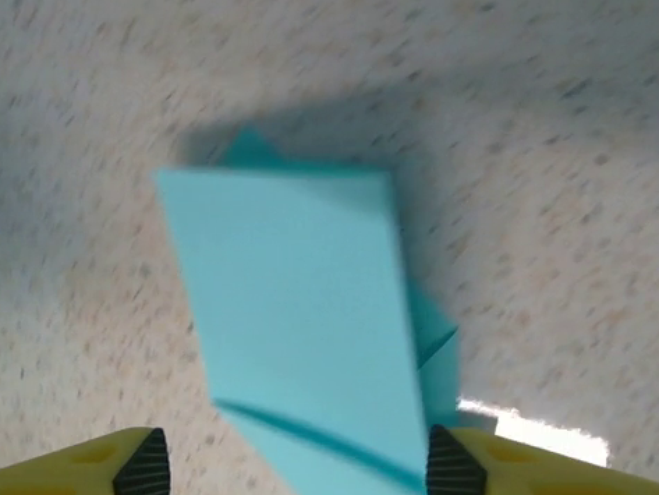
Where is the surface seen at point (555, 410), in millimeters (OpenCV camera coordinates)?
(70, 51, 173)

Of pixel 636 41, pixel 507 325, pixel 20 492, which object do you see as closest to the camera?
pixel 20 492

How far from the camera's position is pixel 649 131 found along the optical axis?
15.0 centimetres

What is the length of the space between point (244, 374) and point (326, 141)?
0.090 meters

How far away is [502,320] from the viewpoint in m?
0.173

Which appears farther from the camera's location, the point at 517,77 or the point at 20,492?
the point at 517,77

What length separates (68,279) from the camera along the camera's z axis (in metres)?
0.229

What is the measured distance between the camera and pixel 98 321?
0.749ft

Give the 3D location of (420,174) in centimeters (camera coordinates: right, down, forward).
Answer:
(2.8, -2.2, 17.2)

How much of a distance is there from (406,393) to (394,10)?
4.51 inches

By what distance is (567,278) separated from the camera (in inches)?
6.47

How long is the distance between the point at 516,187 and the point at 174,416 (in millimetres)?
161

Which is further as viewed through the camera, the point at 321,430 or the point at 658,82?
the point at 321,430

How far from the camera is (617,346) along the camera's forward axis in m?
0.164

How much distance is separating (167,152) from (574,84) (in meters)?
0.135

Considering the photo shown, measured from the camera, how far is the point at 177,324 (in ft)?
0.703

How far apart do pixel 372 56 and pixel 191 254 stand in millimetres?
91

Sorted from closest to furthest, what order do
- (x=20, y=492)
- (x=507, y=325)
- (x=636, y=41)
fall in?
(x=20, y=492), (x=636, y=41), (x=507, y=325)

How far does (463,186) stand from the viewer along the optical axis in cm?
16.8

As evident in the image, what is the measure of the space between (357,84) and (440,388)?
0.103m

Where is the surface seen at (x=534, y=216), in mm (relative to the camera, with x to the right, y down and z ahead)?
(60, -9, 164)

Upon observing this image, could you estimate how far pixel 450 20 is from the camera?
0.524 feet

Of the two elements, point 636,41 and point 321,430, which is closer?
point 636,41
